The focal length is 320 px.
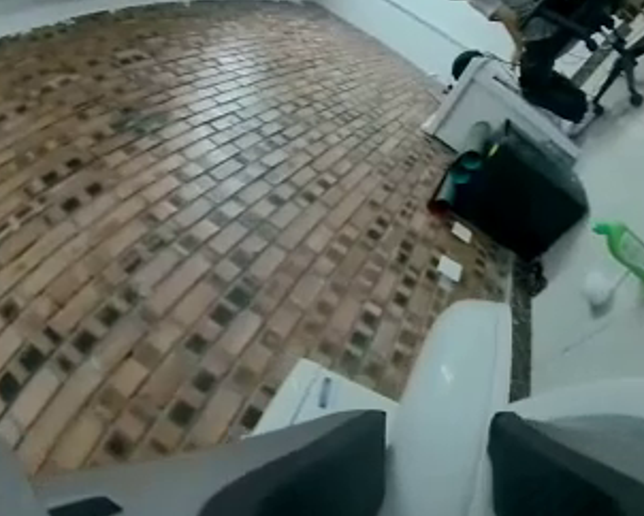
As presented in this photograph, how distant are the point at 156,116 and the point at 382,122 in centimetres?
106.3

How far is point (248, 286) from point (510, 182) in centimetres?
104.8

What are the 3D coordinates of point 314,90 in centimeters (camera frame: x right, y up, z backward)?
(-7.5, 83.9, -156.3)

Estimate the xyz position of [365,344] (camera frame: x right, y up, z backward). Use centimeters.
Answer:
(10.6, -22.5, -82.5)

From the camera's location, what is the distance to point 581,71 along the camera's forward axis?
1821mm

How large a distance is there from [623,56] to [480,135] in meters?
0.967

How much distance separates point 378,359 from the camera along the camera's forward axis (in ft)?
2.650

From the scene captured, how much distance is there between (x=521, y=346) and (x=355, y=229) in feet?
2.334

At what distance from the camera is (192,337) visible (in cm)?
71.4

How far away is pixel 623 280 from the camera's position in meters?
0.657

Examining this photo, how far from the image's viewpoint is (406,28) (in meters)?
2.432

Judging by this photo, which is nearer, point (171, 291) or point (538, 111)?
point (171, 291)

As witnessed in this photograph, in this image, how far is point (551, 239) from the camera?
1.171 m

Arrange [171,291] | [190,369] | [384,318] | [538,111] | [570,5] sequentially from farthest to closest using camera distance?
[538,111] > [570,5] > [384,318] > [171,291] > [190,369]

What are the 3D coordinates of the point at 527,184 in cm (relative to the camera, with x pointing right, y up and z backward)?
(80.8, 30.5, -108.5)

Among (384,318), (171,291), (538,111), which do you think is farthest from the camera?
(538,111)

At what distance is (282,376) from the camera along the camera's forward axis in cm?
72.1

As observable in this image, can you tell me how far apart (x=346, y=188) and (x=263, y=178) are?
0.980ft

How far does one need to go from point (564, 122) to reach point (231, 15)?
2245 millimetres

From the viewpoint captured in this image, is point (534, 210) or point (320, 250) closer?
point (320, 250)

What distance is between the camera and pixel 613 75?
1139 mm

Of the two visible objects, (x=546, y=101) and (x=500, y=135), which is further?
(x=546, y=101)

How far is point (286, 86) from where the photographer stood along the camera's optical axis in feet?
4.891
